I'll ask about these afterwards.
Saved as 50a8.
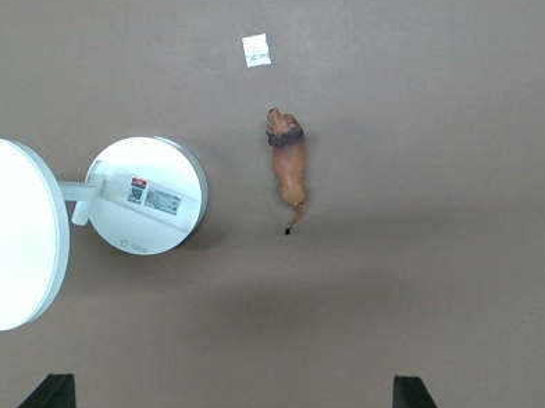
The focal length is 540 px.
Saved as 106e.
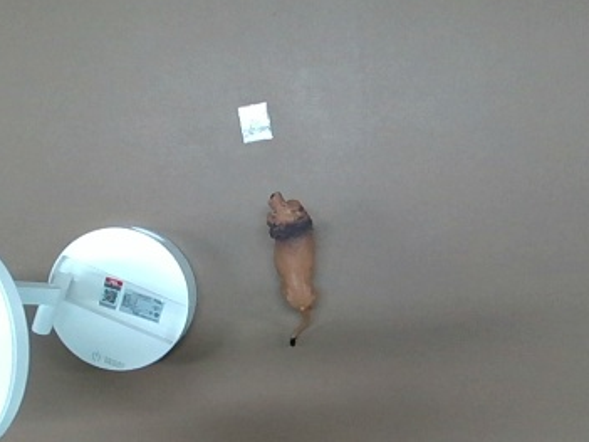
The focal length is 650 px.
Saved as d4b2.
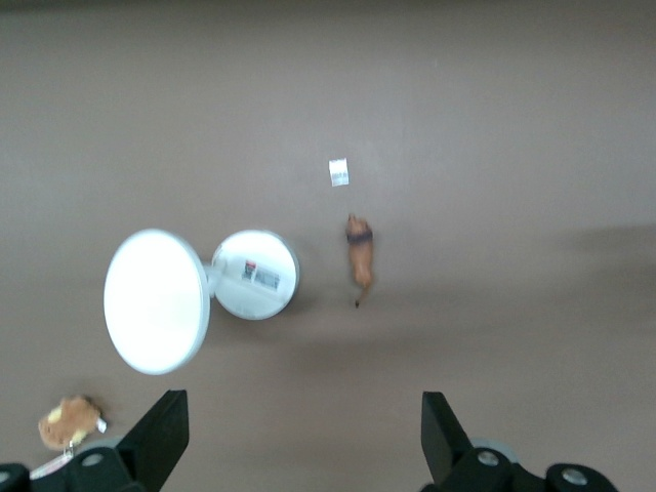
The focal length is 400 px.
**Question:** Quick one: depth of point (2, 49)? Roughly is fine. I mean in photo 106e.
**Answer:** 55 centimeters

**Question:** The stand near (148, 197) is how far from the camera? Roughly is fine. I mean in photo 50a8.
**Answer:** 53 centimeters

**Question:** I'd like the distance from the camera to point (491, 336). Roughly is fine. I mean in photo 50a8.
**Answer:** 57 centimeters

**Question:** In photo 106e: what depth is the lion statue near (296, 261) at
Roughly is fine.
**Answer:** 50 centimeters

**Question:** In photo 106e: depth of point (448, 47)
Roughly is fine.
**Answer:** 54 centimeters

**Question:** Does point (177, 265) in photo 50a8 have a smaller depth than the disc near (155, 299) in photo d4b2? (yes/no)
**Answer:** no

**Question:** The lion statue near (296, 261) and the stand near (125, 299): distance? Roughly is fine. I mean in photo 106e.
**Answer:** 15 centimeters

